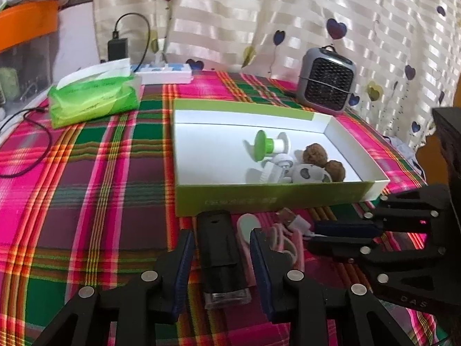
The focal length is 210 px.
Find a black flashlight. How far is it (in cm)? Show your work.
Position in the image: (221, 253)
Endpoints: (200, 261), (243, 256)
Size in pixels = √((243 − 200)² + (261 − 256)²) = 43 px
Actual size ≈ 2.7 cm
Depth = focal length × actual size ÷ size in pixels = 210 × 2.7 ÷ 43 = 13.2 cm
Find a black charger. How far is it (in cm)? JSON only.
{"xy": [116, 46], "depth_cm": 31.8}
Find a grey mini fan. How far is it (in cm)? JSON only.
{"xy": [327, 81], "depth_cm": 35.7}
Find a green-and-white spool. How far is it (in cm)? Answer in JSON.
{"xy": [268, 143], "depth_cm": 21.5}
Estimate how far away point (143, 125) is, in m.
0.253
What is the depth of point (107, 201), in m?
0.164
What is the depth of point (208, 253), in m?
0.126
